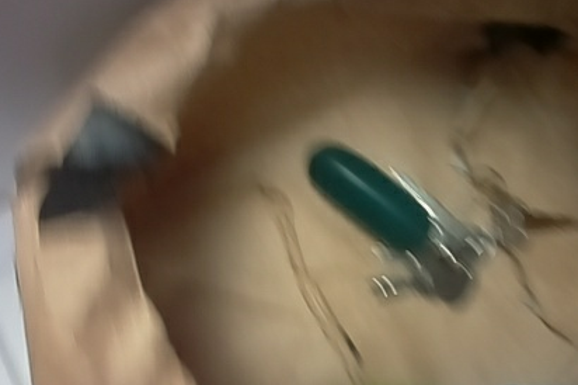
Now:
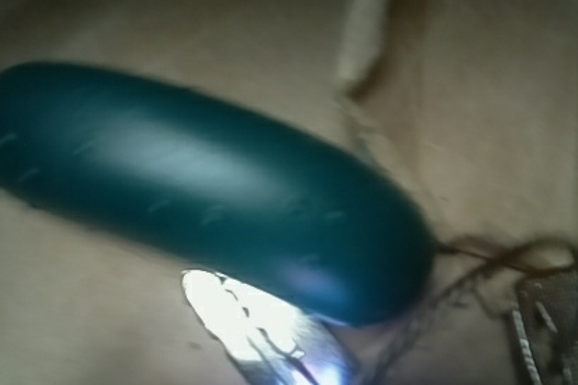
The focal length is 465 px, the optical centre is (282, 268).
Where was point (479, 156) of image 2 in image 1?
[473, 150]
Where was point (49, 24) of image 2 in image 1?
[341, 79]
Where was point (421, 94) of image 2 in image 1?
[459, 127]
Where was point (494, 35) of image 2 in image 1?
[486, 110]
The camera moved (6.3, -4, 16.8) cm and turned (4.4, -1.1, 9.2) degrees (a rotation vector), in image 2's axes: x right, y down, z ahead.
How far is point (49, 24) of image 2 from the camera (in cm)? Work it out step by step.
Same point in image 1: (341, 79)
Lens distortion: too large to triangulate
Estimated depth ≈ 8.0 cm
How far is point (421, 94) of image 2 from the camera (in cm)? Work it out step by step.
Same point in image 1: (459, 127)
Lens distortion: small
Without the rotation = (459, 127) rotated by (-4.4, 1.1, -9.2) degrees = (443, 138)
Disparity in y = 138 - 94 = 44 px
Pixels from centre = 138 - 268 = -130 px
Depth = (focal length · move down - pixels from centre · move ahead) / disparity = (465 · (-4) - (-130) · 16.8) / 44 = (-1860 - (-2184)) / 44 = 324 / 44 = 7.4 cm
